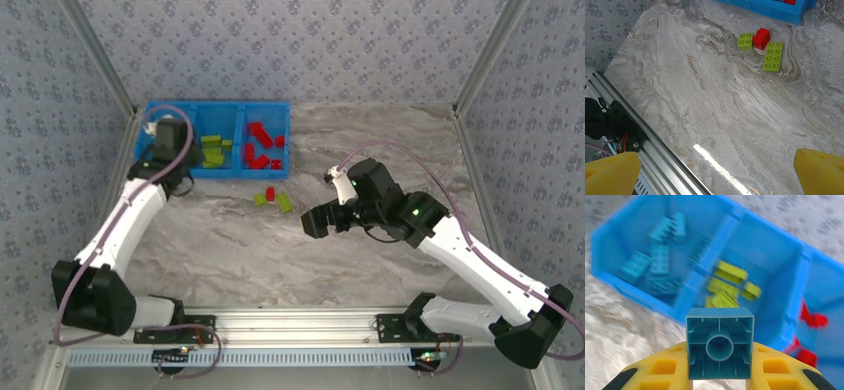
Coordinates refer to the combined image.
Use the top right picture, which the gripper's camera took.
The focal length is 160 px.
Query: wrist cam says up or down from the gripper's centerline for the red brick seen at (761,37)? Use a full sentence.
Result: In the camera picture, the vertical way to aim at the red brick seen at (761,37) is up.
Query: Estimate the left/right move needed to align the gripper with the red brick seen at (761,37). Use a full sentence.
Result: Centering the tool tip on the red brick seen at (761,37) calls for a sideways translation of 9.7 cm right.
Query: How far past the fingertips, in the pointing direction, is the red brick seen at (761,37)? Use a full sentence.
Result: In the pointing direction, the distance still to close between the jaws and the red brick seen at (761,37) is 27.5 cm.
